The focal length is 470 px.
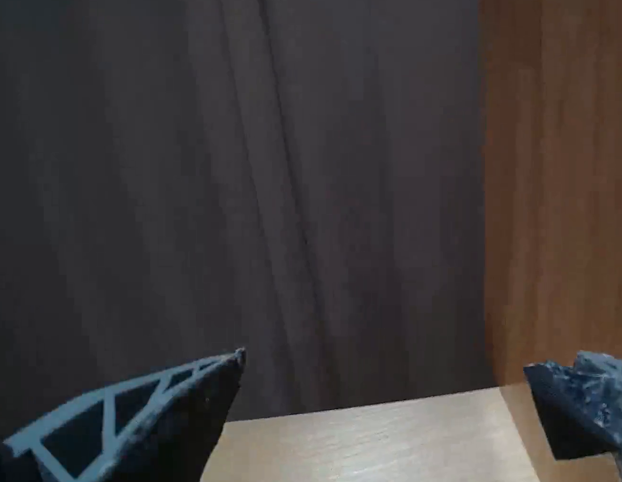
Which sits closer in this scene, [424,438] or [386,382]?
[424,438]

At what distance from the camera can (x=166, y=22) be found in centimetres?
84.4

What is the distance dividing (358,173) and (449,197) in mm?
195

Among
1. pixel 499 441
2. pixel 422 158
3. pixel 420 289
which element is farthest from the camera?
pixel 420 289

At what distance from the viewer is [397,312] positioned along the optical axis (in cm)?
103.8

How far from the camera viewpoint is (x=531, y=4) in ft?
0.84

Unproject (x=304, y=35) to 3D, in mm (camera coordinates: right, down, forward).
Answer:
(-20, -374, 841)

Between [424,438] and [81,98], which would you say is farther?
[81,98]

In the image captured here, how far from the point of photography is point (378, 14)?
0.81 metres

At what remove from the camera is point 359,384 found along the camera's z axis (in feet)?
3.71

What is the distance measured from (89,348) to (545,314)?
3.653 feet

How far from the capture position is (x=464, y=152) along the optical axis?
2.902 feet

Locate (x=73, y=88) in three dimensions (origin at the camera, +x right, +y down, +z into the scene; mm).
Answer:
(-459, -287, 910)

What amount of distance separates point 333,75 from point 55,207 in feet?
2.09

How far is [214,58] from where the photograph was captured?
859 mm

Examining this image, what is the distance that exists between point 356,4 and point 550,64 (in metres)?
0.66

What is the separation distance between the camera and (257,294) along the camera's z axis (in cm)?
104.6

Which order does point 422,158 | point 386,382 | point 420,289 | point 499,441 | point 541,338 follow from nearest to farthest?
point 541,338
point 499,441
point 422,158
point 420,289
point 386,382

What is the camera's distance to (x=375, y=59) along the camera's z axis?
0.84 metres

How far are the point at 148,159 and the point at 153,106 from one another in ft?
0.34

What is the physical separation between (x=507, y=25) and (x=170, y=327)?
984 millimetres

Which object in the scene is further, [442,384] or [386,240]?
[442,384]

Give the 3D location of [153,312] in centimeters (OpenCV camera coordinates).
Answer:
(-35.3, 15.9, 108.9)
